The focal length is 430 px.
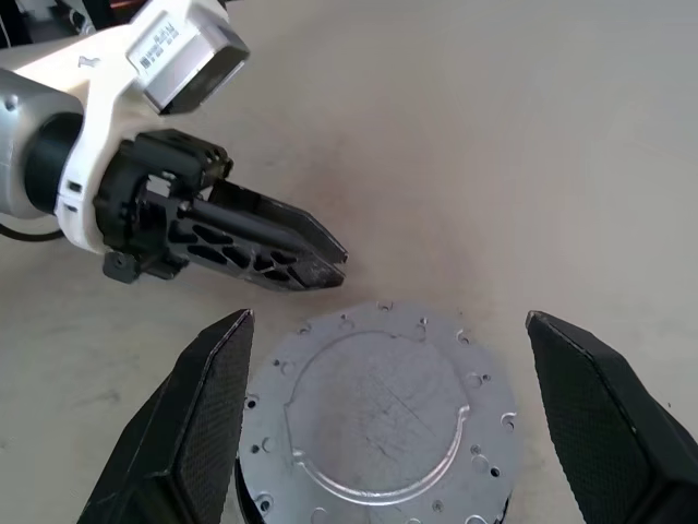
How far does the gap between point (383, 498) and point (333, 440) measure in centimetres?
2.1

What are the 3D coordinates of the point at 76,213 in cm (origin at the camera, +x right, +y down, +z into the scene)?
(-9.7, -1.7, 15.5)

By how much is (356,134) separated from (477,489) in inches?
9.32

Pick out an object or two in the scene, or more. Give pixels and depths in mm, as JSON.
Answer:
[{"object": "round silver metal disc", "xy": [380, 420], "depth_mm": 130}]

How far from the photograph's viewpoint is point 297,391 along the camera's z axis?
140mm

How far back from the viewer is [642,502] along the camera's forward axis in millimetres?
62

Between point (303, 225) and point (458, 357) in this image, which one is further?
point (303, 225)

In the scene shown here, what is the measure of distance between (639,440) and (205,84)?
6.72 inches

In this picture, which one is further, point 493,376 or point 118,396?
point 118,396

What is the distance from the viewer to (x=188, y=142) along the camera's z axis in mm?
166

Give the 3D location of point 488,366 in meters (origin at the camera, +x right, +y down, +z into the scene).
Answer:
(0.046, 0.034, 0.137)

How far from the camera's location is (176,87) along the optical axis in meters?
0.16

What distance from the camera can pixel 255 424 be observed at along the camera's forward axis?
0.14 m

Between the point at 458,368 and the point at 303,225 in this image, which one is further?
the point at 303,225

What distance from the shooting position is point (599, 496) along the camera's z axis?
71mm

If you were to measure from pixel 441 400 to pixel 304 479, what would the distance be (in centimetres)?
4.7

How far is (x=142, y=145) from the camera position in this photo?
155 mm

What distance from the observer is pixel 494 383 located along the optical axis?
0.13m
